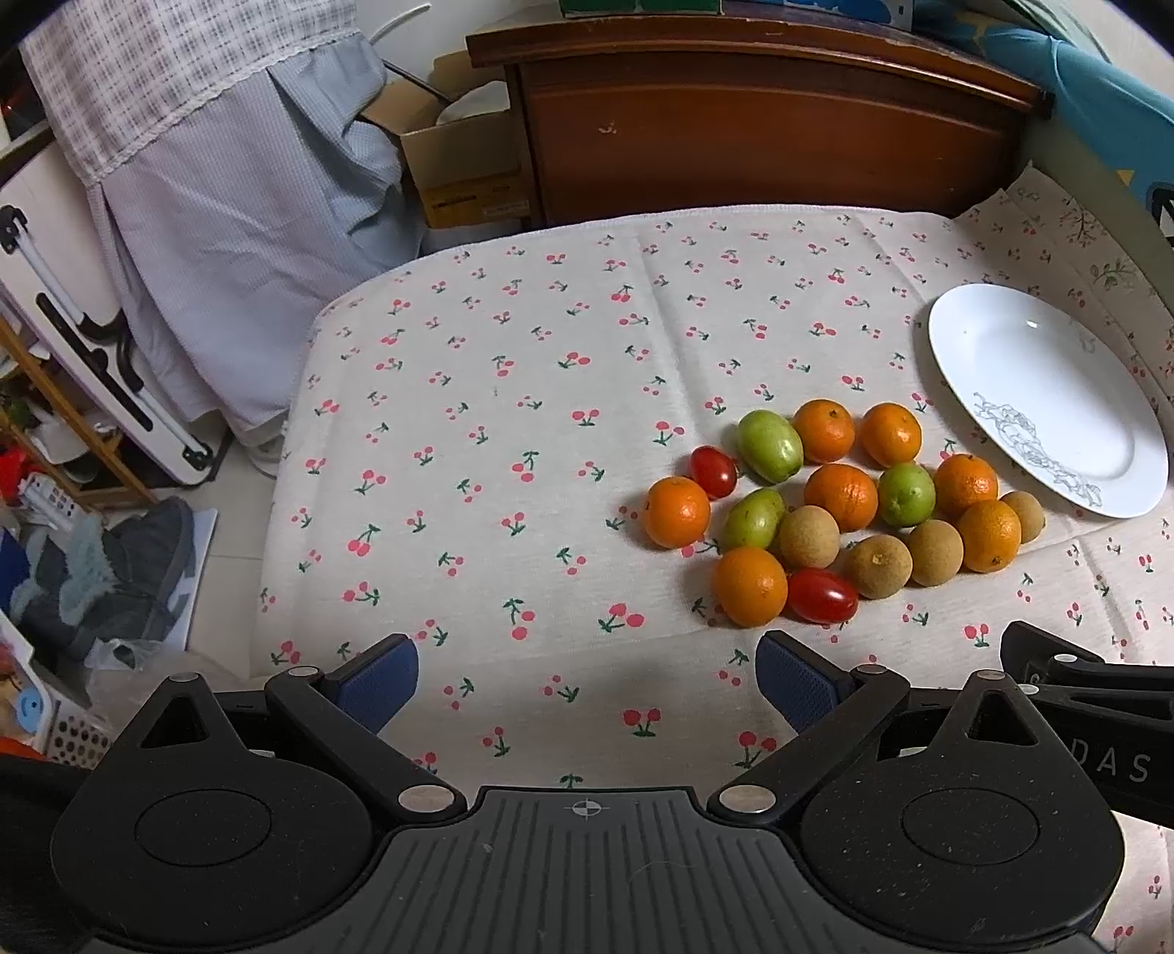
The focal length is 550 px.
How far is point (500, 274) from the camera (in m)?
0.354
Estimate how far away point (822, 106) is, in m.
0.317
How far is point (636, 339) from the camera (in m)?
0.304
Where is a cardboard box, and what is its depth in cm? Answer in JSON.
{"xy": [462, 164], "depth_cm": 48.5}
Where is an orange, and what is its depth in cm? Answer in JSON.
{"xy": [748, 577], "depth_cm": 19.5}
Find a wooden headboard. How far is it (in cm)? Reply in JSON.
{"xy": [752, 104], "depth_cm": 32.5}
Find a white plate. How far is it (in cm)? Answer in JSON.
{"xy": [1049, 392], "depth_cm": 25.7}
